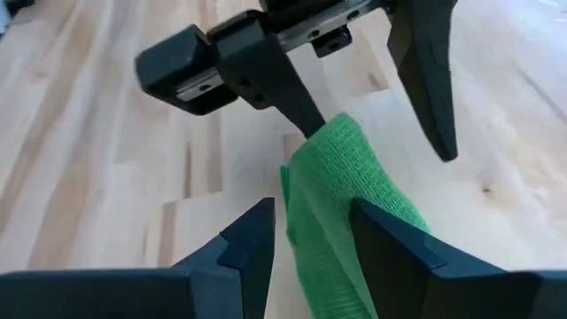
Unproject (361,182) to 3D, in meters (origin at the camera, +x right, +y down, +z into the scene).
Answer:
(0.027, 0.008, 0.106)

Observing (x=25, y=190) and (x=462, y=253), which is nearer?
(x=462, y=253)

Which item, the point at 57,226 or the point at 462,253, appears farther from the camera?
the point at 57,226

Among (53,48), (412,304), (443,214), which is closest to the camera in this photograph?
(412,304)

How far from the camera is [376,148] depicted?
0.610 ft

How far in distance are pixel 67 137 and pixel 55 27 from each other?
0.196m

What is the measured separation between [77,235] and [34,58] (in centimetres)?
24.4

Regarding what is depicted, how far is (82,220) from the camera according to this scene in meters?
0.193

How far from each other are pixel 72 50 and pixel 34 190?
0.176 meters

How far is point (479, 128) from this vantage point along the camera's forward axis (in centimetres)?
18.2

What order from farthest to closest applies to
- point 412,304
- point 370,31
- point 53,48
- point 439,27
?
1. point 53,48
2. point 370,31
3. point 439,27
4. point 412,304

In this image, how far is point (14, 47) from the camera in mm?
330

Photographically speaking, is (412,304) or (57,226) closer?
(412,304)

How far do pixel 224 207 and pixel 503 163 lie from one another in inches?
6.69

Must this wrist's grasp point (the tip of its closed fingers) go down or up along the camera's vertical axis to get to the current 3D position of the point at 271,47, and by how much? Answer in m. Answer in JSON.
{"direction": "up", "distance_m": 0.063}

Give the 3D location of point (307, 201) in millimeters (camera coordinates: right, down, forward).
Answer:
(8, 17, 120)

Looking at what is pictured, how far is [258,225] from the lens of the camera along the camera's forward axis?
0.081m

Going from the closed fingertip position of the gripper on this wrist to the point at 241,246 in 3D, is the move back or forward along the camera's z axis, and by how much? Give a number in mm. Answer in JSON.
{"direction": "back", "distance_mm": 41}

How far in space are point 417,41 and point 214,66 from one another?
0.082 meters

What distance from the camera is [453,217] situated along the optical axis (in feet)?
0.511

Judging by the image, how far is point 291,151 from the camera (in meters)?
0.195

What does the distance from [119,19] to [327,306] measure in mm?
371

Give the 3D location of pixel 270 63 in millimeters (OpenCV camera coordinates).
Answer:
(-7, -39, 114)

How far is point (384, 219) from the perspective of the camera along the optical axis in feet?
0.279

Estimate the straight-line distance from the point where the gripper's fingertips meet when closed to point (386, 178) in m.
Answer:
0.030

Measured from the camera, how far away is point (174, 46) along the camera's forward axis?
4.77 inches

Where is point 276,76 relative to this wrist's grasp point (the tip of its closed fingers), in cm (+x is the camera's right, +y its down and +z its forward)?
(-1.5, -5.3, 0.7)
